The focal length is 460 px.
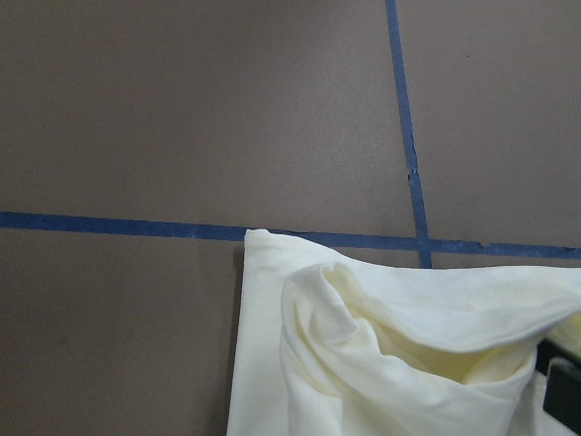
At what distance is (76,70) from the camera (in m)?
0.323

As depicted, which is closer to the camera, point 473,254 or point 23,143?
point 23,143

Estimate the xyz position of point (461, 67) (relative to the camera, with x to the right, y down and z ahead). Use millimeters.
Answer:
(156, -137, 414)

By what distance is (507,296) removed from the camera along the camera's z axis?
0.328m

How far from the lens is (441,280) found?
324 millimetres

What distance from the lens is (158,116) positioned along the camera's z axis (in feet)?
1.067

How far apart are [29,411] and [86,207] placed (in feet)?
0.391

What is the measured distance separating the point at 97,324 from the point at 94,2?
23.9 cm

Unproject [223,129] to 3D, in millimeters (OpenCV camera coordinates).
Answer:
(-48, -64, 334)

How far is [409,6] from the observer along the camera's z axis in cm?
42.5

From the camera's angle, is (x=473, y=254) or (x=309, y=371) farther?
(x=473, y=254)

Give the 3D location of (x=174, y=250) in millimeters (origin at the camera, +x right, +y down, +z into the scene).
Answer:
(-74, 21, 295)

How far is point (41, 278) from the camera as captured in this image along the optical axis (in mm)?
271

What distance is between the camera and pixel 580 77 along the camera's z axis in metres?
0.448

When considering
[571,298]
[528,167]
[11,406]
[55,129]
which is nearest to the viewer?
[11,406]

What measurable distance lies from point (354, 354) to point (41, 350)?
17.5 cm

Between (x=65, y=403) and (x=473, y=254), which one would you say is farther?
(x=473, y=254)

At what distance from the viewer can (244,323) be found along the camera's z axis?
0.282 m

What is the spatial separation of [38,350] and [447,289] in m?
0.259

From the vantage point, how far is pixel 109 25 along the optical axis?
0.342 metres

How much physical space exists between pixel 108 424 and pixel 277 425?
0.305 feet

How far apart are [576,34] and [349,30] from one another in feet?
0.856

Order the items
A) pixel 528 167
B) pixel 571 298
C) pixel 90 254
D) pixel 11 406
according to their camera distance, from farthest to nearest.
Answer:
pixel 528 167
pixel 571 298
pixel 90 254
pixel 11 406
